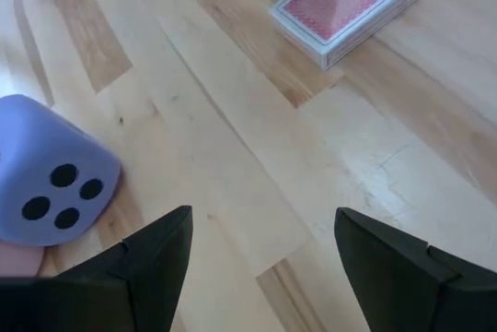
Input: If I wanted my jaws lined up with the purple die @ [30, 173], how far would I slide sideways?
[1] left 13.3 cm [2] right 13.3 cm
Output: [1]
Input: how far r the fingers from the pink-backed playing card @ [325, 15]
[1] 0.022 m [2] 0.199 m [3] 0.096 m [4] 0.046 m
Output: [2]
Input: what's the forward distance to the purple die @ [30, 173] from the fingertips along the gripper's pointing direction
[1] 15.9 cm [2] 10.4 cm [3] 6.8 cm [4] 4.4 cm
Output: [3]
